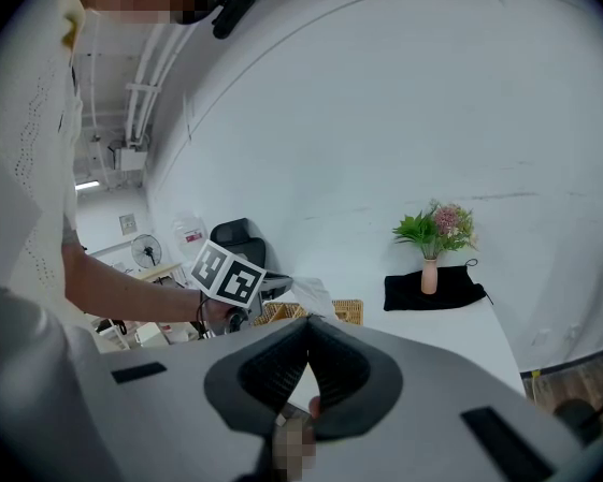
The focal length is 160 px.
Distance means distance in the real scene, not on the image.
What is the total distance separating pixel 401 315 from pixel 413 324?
0.173 feet

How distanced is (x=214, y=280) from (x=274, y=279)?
0.448 ft

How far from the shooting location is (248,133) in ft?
2.87

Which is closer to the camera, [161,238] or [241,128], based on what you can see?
[241,128]

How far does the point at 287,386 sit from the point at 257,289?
16.8 centimetres

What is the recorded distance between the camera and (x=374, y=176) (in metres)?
0.57

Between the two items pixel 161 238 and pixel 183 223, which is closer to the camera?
pixel 183 223

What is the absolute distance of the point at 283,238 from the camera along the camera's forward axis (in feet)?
3.09

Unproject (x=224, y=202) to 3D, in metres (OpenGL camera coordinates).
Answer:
(-0.613, 0.302, -1.205)

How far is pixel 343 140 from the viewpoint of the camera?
0.59 m

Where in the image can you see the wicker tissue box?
[338, 310]

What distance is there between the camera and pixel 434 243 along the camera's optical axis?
0.41 m

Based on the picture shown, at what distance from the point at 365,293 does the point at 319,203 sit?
443 mm

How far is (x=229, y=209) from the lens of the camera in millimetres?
1188

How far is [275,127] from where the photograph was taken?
0.76 m

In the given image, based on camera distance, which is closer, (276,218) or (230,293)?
(230,293)

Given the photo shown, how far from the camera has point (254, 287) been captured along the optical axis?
9.05 inches

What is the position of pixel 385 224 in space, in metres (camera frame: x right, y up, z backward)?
(0.334, 0.064, -0.598)
